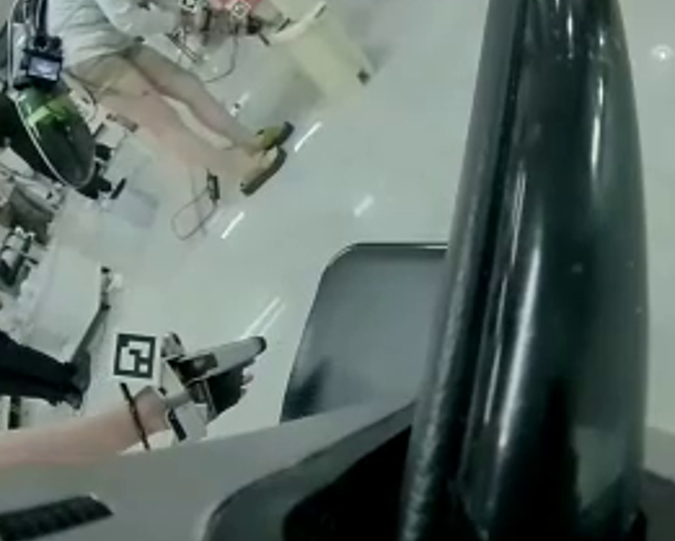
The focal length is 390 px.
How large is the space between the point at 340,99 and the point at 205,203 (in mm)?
928

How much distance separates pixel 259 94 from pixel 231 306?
1.43 metres

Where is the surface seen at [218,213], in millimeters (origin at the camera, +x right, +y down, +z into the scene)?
(-589, -266, 1989)

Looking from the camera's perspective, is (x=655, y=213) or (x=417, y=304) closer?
(x=417, y=304)

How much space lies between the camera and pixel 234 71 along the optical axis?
2.97 m

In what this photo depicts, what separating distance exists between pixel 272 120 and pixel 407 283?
5.795ft

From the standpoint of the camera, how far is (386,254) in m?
0.59

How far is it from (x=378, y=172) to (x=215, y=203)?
106.6cm

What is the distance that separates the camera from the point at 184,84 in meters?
1.70

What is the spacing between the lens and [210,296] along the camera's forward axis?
68.16 inches

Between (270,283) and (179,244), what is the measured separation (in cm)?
92.1

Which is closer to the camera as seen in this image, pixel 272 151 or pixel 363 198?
pixel 363 198

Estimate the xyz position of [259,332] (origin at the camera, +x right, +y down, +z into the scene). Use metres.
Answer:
(-0.268, 0.213, 1.416)

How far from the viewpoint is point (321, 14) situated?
1.35m

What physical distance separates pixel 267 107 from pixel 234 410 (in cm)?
158.1

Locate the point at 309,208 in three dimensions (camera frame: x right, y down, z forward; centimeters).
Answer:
(-11.1, -22.9, 150.2)

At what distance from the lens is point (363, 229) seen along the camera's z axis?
126.2 cm

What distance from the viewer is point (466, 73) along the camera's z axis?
1.24 m

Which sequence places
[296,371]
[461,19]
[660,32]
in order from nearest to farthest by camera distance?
[296,371] → [660,32] → [461,19]

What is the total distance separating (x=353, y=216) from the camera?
132.0 centimetres

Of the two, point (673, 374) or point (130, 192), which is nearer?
point (673, 374)

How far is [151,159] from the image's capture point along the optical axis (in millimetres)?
3345

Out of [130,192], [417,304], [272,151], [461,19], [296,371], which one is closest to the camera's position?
[417,304]
